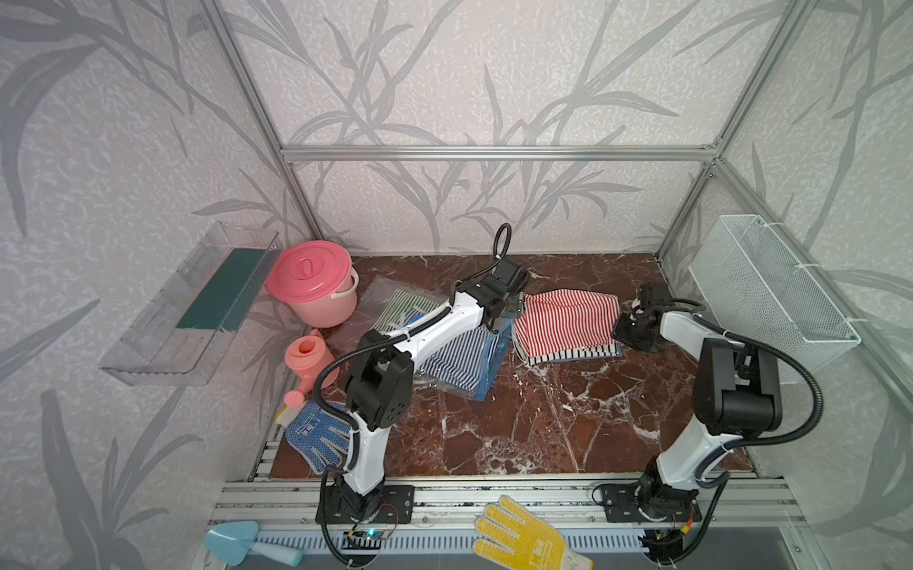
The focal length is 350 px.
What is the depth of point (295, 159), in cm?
96.9
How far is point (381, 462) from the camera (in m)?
0.636
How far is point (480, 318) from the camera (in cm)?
63.7
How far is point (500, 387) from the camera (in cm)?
92.7
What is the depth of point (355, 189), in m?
1.067
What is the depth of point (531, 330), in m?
0.983
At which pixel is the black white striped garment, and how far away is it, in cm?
(610, 351), 97.0 cm
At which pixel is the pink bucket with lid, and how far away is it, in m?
(318, 282), 0.910 m
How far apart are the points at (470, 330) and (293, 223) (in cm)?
75.7
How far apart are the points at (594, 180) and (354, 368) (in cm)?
87.4
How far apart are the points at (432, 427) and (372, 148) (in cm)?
75.2
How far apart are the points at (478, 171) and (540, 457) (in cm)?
78.0
